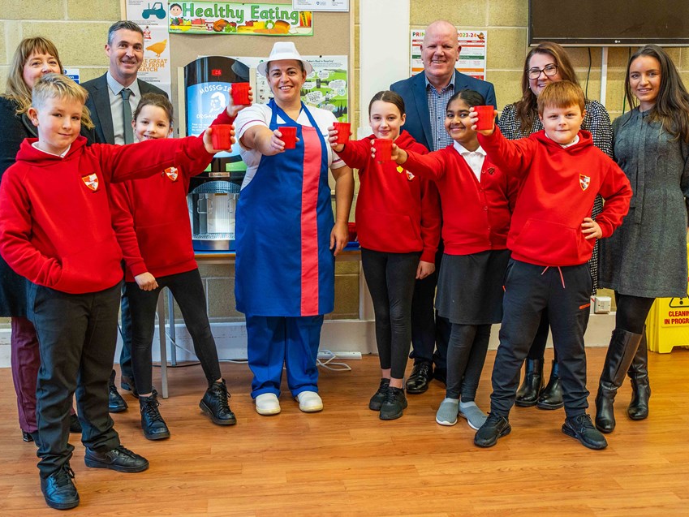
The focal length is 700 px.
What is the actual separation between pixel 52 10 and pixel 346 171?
1848mm

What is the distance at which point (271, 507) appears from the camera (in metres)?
2.20

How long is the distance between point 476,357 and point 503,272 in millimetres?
367

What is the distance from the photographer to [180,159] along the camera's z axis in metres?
2.30

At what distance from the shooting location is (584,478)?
2383mm

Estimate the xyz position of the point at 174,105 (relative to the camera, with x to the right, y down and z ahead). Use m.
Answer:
(-0.90, -0.81, 3.72)

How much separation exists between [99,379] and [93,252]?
451mm

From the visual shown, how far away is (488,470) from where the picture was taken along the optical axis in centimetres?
245

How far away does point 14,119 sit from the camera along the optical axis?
239 centimetres

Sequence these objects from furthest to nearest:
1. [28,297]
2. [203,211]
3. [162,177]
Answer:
[203,211]
[162,177]
[28,297]

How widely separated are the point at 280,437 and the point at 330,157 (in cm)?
116

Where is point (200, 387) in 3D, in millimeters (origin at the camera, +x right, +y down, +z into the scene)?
(-699, 624, 3399)

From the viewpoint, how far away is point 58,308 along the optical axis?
216cm

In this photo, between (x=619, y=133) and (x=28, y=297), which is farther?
(x=619, y=133)

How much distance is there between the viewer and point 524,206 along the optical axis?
2538 mm

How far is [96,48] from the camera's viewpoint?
11.9ft

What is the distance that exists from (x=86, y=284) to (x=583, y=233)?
170cm

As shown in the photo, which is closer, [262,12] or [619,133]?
[619,133]

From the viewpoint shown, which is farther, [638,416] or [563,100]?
[638,416]

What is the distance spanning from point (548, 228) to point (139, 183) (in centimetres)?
153

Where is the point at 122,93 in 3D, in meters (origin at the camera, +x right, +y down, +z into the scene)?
(-0.95, -0.71, 3.03)

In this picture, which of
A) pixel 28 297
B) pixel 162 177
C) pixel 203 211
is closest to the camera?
pixel 28 297

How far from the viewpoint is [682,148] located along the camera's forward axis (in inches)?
110
